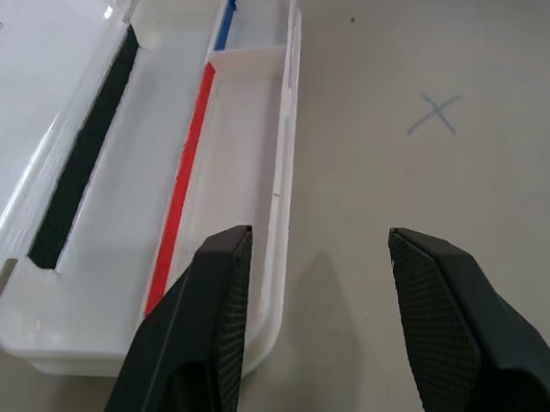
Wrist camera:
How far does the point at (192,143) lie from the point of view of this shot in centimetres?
16.7 centimeters.
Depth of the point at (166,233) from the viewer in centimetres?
14.4 centimeters.
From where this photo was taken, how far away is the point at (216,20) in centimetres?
20.5 centimeters.
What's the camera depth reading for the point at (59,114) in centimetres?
17.1 centimeters.
